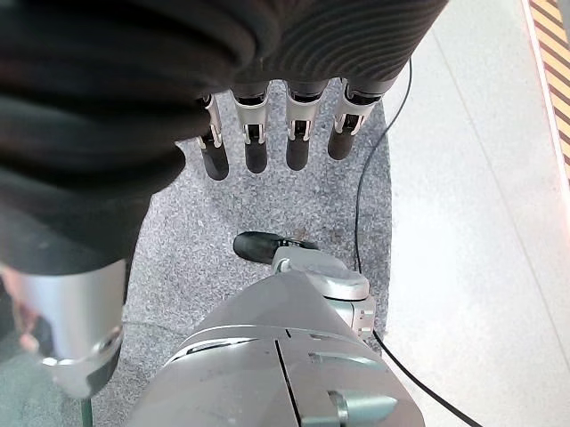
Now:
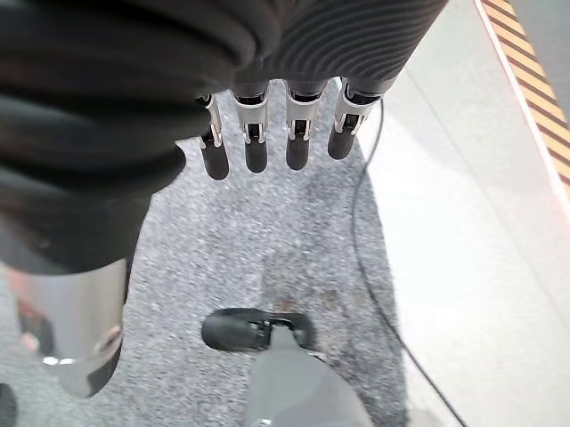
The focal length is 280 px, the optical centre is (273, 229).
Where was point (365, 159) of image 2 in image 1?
[386, 125]
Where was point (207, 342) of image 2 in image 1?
[238, 253]
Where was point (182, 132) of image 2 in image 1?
on the gripper
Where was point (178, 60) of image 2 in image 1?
on the gripper
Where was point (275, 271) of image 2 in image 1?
[295, 210]
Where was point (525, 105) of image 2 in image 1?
[547, 89]
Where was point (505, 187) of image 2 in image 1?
[510, 161]
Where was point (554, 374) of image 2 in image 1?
[520, 324]
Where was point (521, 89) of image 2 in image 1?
[546, 74]
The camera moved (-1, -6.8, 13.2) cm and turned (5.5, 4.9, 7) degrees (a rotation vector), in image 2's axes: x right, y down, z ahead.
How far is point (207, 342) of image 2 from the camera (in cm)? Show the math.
Same point in image 1: (238, 253)
Lens distortion: small
Without the rotation = (238, 253) rotated by (-5.5, -4.9, -7) degrees = (218, 287)
Disparity in y = 287 - 342 = -55 px
Pixels from centre = 287 - 229 = 58 px
Depth = (focal length × move down - pixels from centre × move ahead) / disparity = (280 × (-6.8) - 58 × 13.2) / (-55) = (-1904 - 765.6) / (-55) = -2669.6 / (-55) = 48.5 cm
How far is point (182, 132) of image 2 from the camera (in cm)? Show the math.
Same point in image 1: it moves with the camera, so can't triangulate
Depth ≈ 6.2 cm
